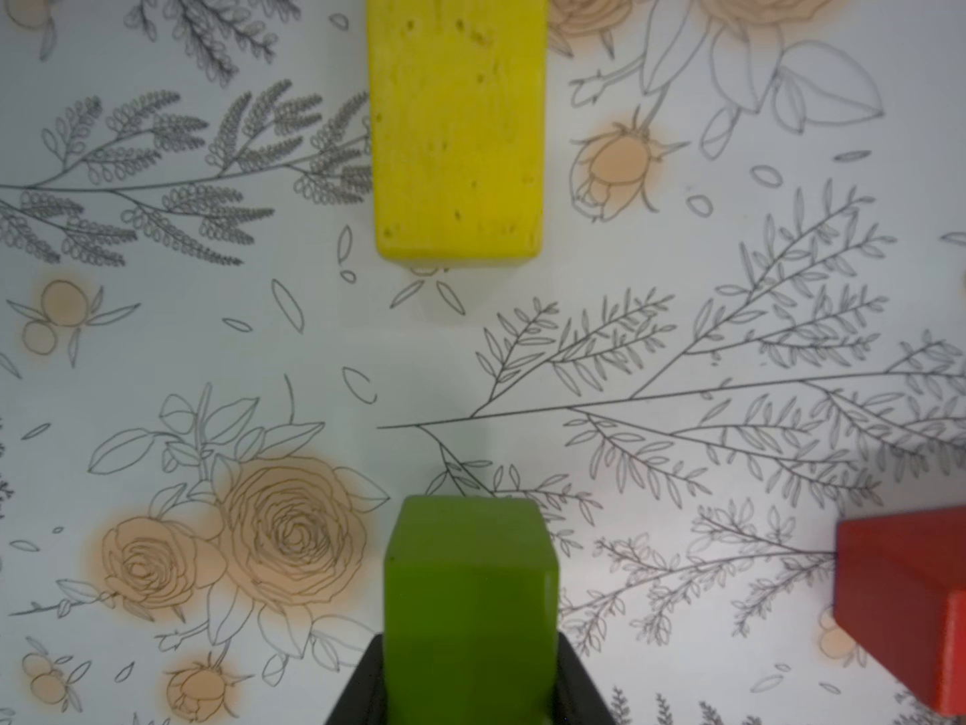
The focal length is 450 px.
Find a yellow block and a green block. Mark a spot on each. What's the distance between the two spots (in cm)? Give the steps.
Yellow block: pixel (456, 54), depth ≈ 7.3 cm
Green block: pixel (470, 564), depth ≈ 7.5 cm
Offset in the image plane ≈ 7.8 cm
Depth offset = 7.5 − 7.3 = 0.2 cm
Straight-line distance = √(offset in the image plane² + depth offset²) = √(7.8² + 0.2²) = 7.8 cm
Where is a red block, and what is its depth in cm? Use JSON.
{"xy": [964, 589], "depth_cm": 9.1}
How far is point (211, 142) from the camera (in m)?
0.10
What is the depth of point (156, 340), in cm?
11.3
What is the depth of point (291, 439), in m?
0.12
